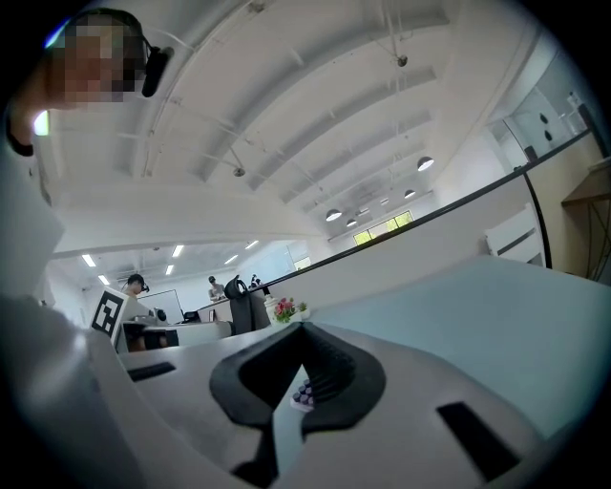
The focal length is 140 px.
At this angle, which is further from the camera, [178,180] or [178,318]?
[178,318]

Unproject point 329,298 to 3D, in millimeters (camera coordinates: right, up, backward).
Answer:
(142, -278, -780)

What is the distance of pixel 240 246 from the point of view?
511.5 cm

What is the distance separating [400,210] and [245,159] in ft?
18.49

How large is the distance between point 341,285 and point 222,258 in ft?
19.20

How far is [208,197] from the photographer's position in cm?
251.2

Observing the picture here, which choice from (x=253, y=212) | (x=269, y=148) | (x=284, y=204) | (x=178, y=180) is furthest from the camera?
(x=284, y=204)

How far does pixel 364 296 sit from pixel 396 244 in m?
0.30

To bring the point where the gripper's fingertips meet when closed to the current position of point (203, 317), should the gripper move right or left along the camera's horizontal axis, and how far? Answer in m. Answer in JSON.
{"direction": "left", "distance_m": 1.319}

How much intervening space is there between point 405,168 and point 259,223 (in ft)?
18.77

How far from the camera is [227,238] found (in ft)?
8.86

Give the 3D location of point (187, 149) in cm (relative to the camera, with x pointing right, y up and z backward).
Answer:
(-188.1, 160.2, -165.3)

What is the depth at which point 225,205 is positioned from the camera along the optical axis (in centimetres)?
281.9

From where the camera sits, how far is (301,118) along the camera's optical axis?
7.200ft

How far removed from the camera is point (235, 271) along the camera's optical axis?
5814 millimetres

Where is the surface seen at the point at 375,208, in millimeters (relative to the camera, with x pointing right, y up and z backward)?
(2852, 1624, -5331)

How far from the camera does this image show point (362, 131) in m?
2.84

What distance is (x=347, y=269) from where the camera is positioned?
2.367 ft

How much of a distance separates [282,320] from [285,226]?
3.83 metres

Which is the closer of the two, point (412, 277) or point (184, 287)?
point (412, 277)

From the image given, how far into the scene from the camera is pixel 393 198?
205.00 inches

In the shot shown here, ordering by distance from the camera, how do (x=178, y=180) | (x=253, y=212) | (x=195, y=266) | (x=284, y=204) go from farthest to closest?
1. (x=195, y=266)
2. (x=284, y=204)
3. (x=253, y=212)
4. (x=178, y=180)

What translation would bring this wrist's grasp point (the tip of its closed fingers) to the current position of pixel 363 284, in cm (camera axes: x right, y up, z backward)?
(30.0, -12.3, -57.5)

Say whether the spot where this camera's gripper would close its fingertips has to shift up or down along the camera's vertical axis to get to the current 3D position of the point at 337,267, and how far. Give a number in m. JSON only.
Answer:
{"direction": "down", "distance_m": 0.047}

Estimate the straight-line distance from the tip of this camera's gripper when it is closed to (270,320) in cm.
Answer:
67.4

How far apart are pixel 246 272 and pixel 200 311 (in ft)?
14.05

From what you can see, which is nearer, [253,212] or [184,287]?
[253,212]
